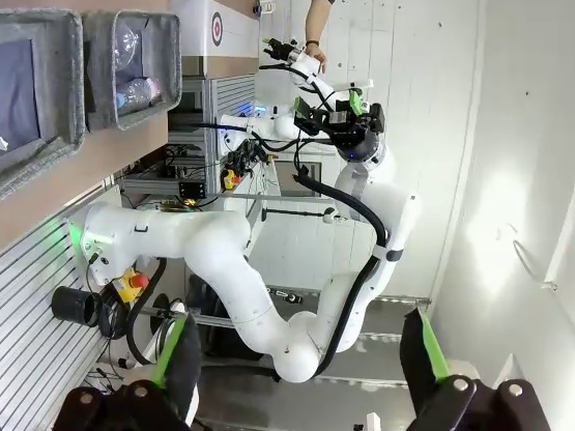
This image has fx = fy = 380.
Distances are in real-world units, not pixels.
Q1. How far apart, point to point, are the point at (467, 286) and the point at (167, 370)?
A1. Just about 3.43 m.

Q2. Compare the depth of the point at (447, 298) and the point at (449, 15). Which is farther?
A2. Looks like the point at (447, 298).

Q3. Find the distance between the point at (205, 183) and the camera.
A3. Somewhere near 1.98 m.

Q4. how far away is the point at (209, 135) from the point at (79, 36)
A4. Around 1.42 m, point to point.

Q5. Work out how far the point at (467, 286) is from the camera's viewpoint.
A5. Looks like 3.05 m.

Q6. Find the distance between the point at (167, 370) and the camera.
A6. I'd estimate 0.11 m.

